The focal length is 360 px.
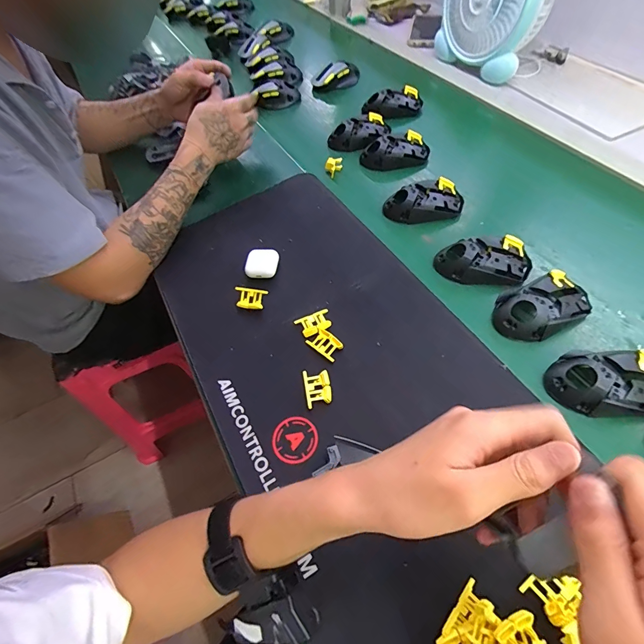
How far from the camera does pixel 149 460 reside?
1.105 m

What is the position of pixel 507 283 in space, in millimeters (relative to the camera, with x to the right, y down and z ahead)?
(244, -50, 472)

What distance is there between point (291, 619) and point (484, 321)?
1.147 feet

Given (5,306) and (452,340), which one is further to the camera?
(5,306)

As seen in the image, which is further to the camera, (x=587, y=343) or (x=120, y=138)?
(x=120, y=138)

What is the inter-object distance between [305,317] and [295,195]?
0.839ft

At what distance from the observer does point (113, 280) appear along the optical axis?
0.482 metres

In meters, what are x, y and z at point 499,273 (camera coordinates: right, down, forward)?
(0.225, -0.062, 0.457)

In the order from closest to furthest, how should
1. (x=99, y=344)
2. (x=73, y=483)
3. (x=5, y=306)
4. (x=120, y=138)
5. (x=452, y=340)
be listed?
(x=452, y=340)
(x=5, y=306)
(x=99, y=344)
(x=120, y=138)
(x=73, y=483)

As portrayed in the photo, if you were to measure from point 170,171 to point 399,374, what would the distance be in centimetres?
44.4

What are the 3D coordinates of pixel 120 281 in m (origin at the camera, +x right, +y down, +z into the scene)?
(-0.274, -0.055, 0.490)

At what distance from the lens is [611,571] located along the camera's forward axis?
16.0cm

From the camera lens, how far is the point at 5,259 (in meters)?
0.396

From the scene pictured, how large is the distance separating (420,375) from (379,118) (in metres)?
0.534

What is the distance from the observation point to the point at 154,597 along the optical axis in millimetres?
272

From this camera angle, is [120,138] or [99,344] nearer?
[99,344]

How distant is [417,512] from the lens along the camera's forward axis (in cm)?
20.0

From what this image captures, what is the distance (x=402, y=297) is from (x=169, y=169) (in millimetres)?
398

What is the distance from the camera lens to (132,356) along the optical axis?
30.64 inches

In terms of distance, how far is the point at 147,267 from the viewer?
512 millimetres

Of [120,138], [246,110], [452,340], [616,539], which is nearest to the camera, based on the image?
[616,539]

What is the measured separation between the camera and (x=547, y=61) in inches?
31.61

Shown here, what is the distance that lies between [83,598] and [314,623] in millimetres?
160
